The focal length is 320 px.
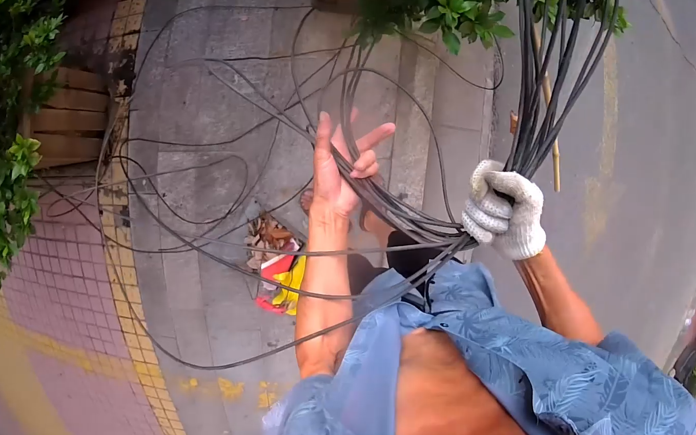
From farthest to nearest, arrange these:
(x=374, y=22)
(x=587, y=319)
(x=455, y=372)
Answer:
(x=374, y=22)
(x=587, y=319)
(x=455, y=372)

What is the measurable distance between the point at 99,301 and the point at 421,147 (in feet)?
6.74

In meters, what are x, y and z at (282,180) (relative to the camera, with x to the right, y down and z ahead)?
(-0.289, -0.163, 1.368)

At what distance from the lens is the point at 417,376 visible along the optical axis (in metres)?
0.29

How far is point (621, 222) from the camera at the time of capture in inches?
69.54

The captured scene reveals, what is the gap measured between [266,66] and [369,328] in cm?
120.6

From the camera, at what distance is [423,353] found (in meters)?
0.35

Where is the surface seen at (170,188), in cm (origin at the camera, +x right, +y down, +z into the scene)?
(-84.1, -13.8, 131.8)

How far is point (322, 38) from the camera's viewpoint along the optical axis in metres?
1.28

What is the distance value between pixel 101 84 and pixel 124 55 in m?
0.19

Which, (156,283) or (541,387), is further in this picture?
(156,283)

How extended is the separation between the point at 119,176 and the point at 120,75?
517 mm

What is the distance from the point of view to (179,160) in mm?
1289

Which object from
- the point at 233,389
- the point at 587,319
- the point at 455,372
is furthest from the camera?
the point at 233,389

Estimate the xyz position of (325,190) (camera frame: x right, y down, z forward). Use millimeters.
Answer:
(-34, -41, 470)

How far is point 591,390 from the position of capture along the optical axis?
17.6 cm

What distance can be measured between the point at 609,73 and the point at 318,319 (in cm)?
252.9

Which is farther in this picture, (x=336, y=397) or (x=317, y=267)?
(x=317, y=267)

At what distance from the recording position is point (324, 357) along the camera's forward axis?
1.322 feet

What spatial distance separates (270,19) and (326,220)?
1.21 metres

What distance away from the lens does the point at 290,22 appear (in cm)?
122.6

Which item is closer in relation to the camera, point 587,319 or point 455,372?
point 455,372

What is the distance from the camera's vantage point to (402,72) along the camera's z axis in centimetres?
135.5
